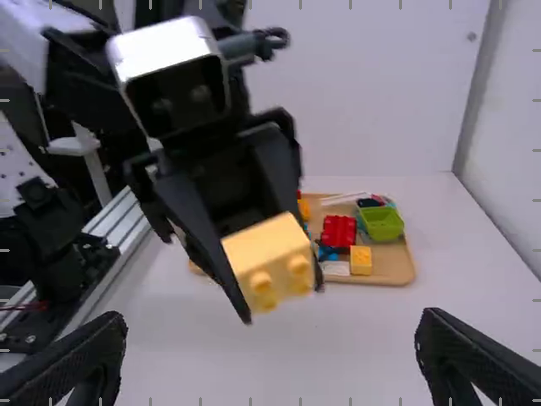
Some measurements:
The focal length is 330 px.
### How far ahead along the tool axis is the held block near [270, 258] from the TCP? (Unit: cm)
3.3 cm.

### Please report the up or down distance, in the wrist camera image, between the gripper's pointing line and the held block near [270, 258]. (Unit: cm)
It's 0.1 cm up.

